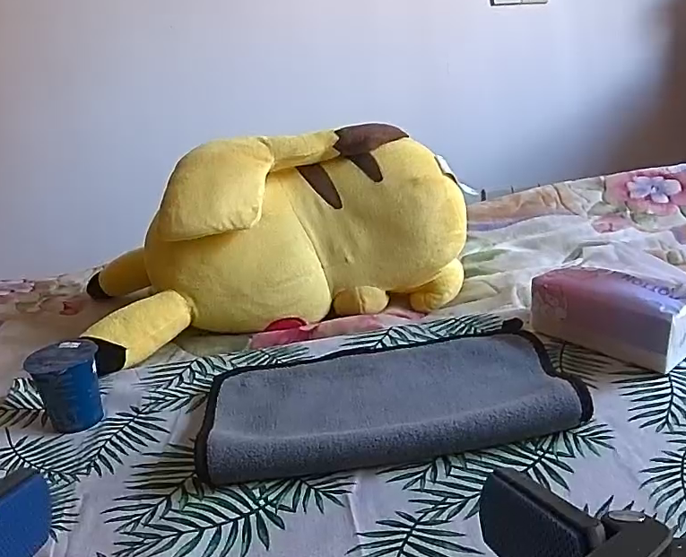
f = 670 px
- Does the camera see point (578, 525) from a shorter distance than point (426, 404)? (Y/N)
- Y
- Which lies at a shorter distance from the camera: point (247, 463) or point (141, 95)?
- Point (247, 463)
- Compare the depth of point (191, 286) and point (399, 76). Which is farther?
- Point (399, 76)
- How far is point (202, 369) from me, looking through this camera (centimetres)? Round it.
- 63cm
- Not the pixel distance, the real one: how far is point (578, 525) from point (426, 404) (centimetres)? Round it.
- 40cm
